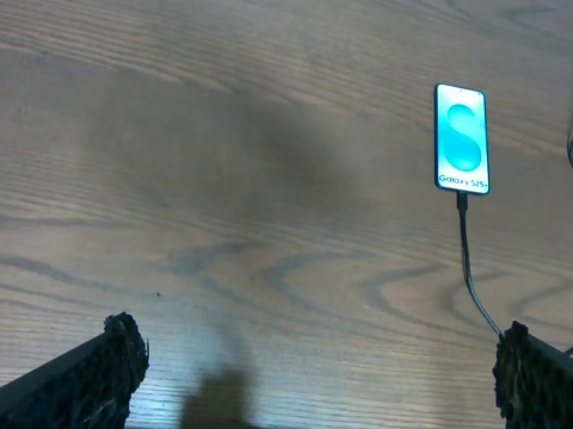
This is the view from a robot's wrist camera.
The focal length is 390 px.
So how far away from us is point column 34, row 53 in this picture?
Maybe 18.3 inches.
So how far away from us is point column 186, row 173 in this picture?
Maybe 17.6 inches.
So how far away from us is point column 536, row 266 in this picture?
Maybe 18.7 inches.
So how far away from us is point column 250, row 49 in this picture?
Maybe 20.0 inches.
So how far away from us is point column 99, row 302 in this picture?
Maybe 15.7 inches.
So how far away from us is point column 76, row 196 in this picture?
Maybe 16.7 inches.
